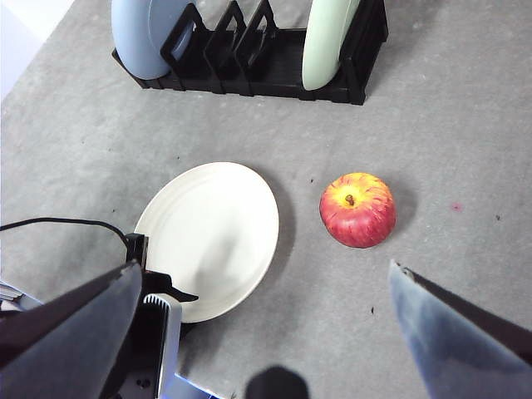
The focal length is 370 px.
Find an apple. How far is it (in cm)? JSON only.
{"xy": [357, 207], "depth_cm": 34.9}
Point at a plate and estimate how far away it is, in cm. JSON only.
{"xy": [211, 224], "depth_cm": 47.9}
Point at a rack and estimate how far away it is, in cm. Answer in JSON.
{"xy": [250, 60], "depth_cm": 53.9}
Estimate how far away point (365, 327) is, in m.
0.360
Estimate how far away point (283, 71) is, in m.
0.548
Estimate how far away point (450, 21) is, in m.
0.482
